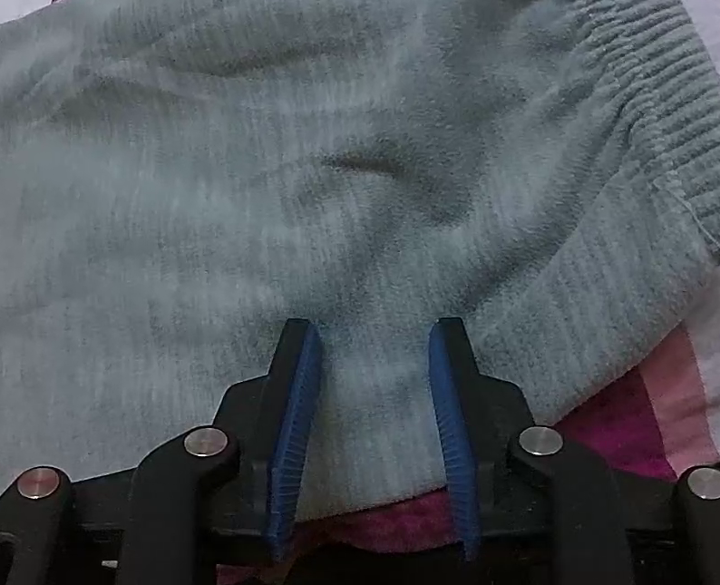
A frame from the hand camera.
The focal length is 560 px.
Question: Where in the image can you see the grey fleece pants?
Answer: (212, 165)

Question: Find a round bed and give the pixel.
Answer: I can't answer that: there isn't a round bed in the photo.

